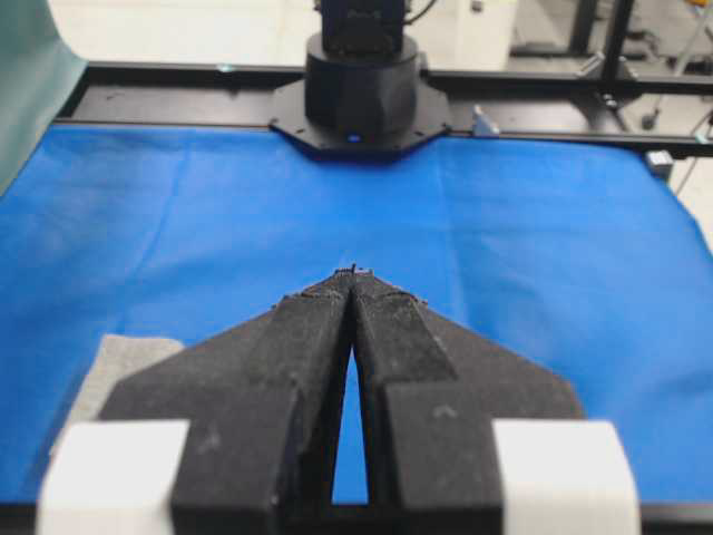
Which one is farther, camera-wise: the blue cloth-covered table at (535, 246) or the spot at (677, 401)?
the blue cloth-covered table at (535, 246)

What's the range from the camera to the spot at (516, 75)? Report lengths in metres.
0.961 meters

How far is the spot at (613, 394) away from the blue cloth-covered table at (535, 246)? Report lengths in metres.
0.568 meters

